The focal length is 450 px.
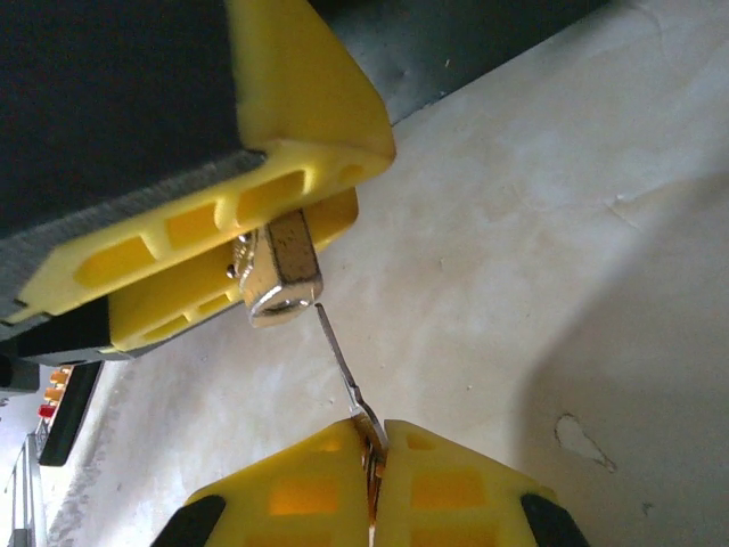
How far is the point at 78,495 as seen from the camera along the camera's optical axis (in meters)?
0.312

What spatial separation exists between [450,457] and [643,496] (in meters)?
0.030

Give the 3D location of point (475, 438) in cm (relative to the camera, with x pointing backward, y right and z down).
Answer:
(-9.5, 2.3, 3.4)

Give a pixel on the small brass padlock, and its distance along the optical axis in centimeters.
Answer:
[278, 266], 7.3 centimeters

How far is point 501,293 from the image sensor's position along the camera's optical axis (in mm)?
101

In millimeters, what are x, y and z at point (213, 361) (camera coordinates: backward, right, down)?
(-209, -71, 39)

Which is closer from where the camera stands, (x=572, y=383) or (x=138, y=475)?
(x=572, y=383)

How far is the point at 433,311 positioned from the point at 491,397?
0.028 m

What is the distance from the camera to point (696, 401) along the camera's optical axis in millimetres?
68

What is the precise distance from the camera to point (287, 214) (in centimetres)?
7.5

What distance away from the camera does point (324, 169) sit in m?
0.068

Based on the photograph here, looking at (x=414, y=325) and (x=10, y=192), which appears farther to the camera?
(x=414, y=325)

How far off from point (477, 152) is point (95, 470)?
1.060 feet

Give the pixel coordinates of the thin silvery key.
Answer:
(343,362)

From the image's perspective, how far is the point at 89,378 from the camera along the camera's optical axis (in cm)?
37.9

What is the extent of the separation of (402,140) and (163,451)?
188 millimetres

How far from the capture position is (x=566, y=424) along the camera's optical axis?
0.081m

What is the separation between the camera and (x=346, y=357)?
136mm

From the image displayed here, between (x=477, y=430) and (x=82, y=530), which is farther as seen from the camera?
(x=82, y=530)
